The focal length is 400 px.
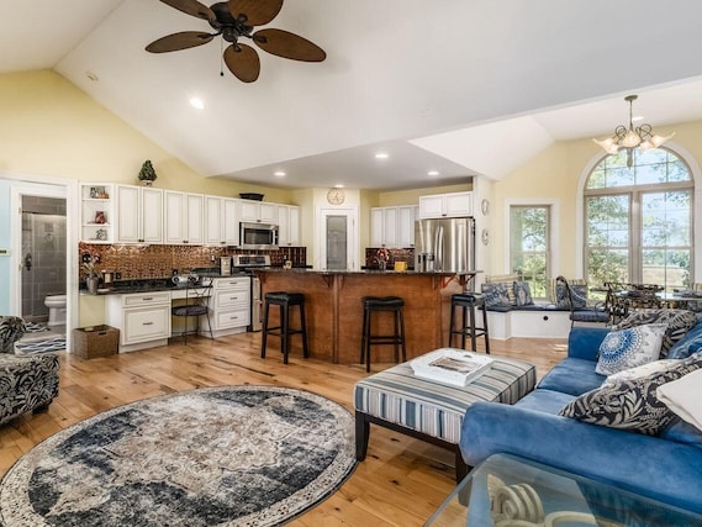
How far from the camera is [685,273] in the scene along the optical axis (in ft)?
19.7

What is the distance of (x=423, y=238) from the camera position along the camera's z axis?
665cm

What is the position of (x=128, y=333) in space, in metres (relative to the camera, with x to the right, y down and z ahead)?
(-2.81, 0.89, 5.06)

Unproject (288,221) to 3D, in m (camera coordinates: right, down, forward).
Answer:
(-1.16, -0.77, 7.41)

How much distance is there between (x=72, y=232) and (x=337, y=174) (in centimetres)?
364

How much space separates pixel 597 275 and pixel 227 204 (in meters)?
6.17

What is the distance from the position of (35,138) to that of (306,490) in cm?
517

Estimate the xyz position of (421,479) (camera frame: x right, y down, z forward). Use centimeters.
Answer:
(39, 121, 226)

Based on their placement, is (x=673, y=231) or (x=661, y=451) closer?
(x=661, y=451)

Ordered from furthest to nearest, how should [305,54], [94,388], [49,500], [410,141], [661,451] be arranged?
1. [410,141]
2. [94,388]
3. [305,54]
4. [49,500]
5. [661,451]

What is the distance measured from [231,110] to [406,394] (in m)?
3.96

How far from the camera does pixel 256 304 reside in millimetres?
6425

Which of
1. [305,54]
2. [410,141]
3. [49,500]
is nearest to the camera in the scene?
[49,500]

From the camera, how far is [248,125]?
16.1 ft

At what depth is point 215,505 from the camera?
198cm

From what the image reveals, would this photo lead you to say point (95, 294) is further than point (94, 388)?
Yes

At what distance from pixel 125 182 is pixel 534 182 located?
6318 millimetres

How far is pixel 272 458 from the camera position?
2424 millimetres

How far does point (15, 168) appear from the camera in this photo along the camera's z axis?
4.60 metres

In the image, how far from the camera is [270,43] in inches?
116

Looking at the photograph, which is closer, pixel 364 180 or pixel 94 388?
pixel 94 388

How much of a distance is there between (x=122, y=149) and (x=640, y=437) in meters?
6.28

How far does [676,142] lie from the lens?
5902mm
